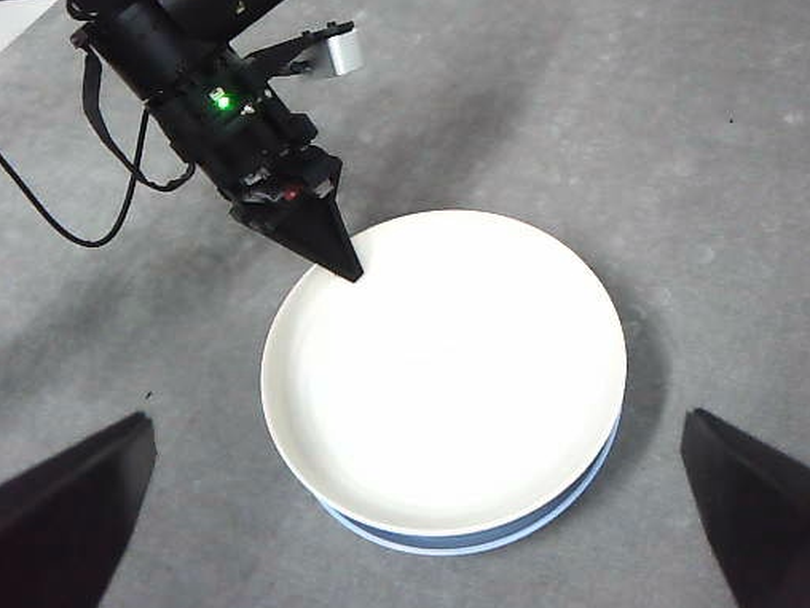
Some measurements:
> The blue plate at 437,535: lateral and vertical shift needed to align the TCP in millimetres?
Shift it 9 mm to the right and 185 mm down.
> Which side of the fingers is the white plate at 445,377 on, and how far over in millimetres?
Maybe 16 mm to the right.
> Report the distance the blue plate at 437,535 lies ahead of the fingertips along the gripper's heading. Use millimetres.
Approx. 181 mm.
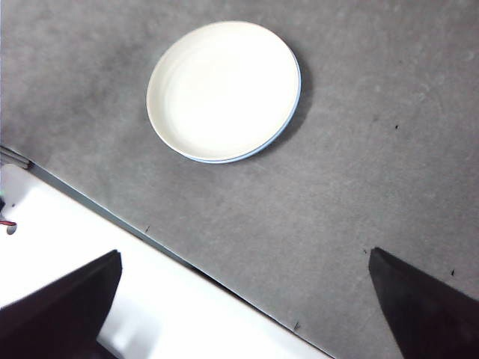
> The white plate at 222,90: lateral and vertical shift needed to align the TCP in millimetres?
Shift it 31 mm to the left and 18 mm up.
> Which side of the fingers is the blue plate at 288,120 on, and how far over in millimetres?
Maybe 51 mm to the right.
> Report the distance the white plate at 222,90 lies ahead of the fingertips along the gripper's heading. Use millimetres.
Approx. 371 mm.
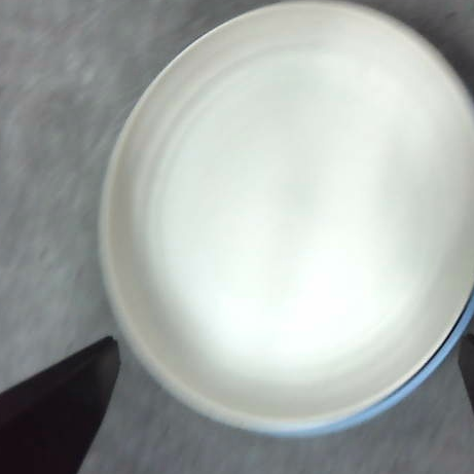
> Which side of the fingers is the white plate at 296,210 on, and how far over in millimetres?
Maybe 4 mm to the right.
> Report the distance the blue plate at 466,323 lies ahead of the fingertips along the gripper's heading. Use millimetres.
Approx. 66 mm.
